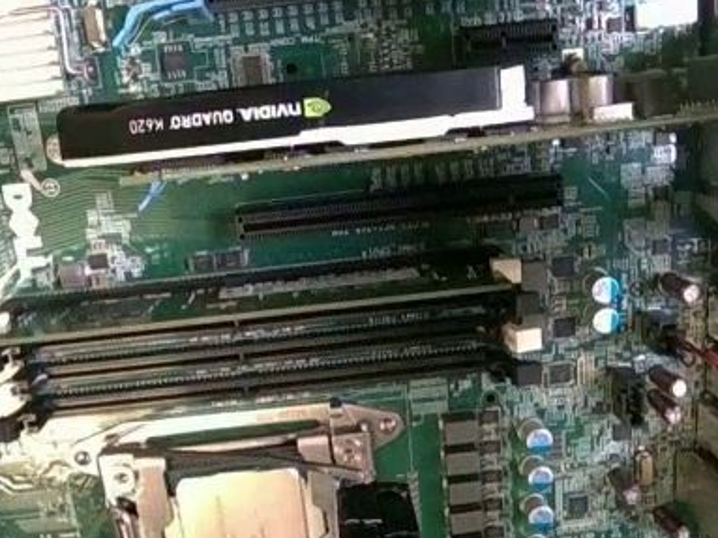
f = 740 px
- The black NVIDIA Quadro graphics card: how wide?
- 1.3 centimetres
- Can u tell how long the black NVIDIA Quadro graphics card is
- 8.7 centimetres
